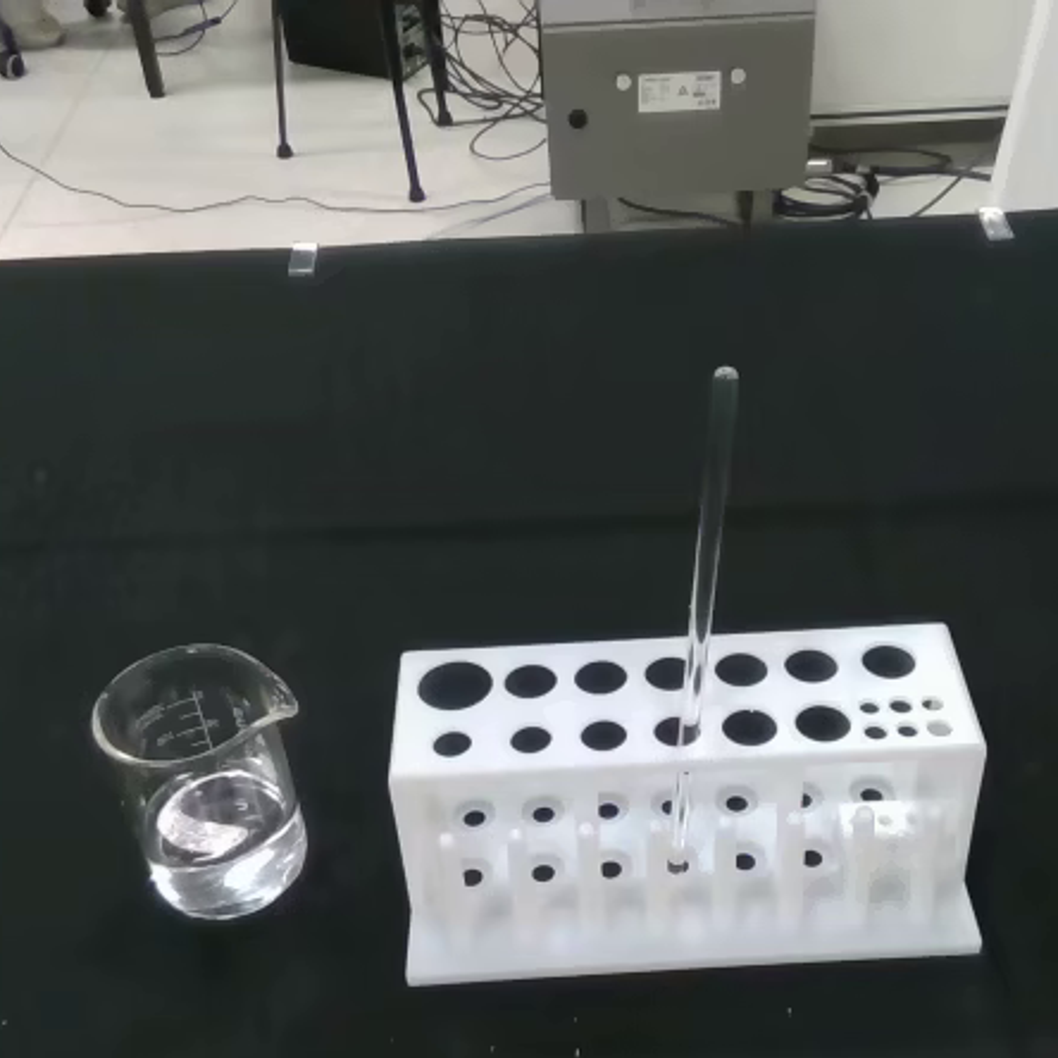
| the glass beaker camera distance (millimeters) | 616 |
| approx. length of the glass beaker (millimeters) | 114 |
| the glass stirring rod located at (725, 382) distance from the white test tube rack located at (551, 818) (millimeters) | 200 |
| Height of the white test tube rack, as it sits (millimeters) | 90 |
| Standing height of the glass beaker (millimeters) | 95 |
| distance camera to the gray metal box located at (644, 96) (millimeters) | 2414 |
